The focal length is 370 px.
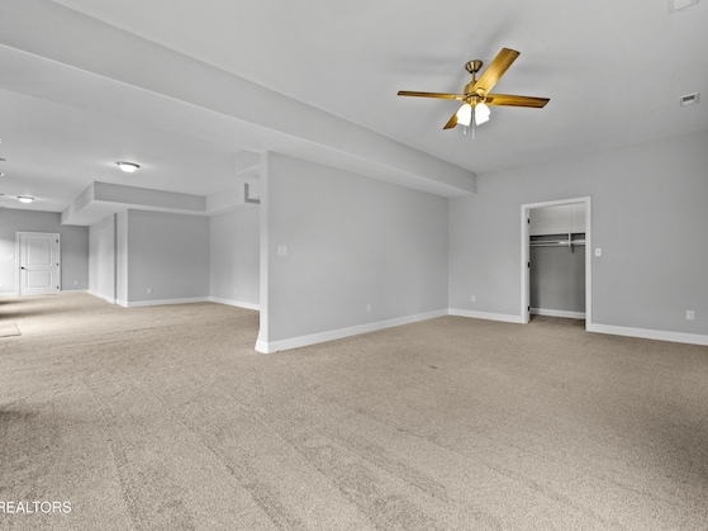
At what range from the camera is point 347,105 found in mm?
3895

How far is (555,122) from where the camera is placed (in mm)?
4262

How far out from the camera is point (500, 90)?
3512 mm

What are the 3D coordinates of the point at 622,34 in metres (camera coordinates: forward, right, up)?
(2.66, 2.01, 1.72)

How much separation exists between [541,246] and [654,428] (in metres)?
5.32

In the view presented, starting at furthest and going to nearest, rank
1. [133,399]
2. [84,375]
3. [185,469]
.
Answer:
1. [84,375]
2. [133,399]
3. [185,469]

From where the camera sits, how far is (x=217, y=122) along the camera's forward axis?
3.45m

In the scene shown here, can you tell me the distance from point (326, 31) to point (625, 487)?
10.8ft

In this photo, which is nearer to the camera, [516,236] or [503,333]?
[503,333]

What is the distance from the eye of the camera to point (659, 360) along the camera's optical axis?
12.5 ft

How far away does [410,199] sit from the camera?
20.8 feet

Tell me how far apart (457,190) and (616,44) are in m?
3.63

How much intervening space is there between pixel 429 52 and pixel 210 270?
8.58m

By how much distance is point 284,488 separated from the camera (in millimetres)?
1728

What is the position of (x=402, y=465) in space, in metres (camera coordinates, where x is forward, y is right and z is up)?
(1.90, 0.25, -1.04)

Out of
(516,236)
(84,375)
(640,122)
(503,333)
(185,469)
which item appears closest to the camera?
(185,469)

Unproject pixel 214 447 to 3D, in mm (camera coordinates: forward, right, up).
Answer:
(2127, -795, -1047)

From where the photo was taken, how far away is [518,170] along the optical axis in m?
6.14

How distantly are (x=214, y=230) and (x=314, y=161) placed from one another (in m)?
6.03

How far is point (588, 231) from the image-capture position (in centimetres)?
536

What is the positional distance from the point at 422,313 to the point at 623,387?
3.68 m

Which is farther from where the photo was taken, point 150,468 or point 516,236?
point 516,236
